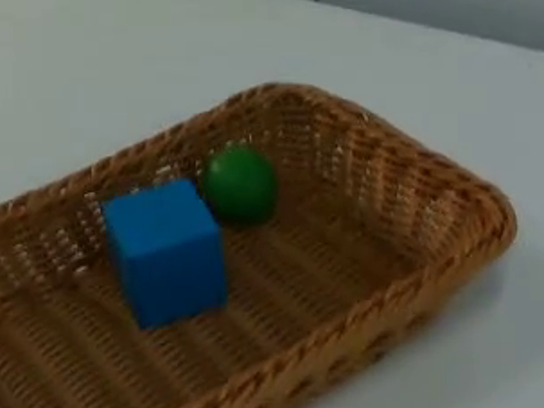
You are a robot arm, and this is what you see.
- With the gripper opened to 0.9 in, will the blue block fit between the fingers? (yes/no)
- no
- Let me check the distance from the green ball at 239,186 to the basket at 0,315. Report lengths in inches.
- 5.9 in
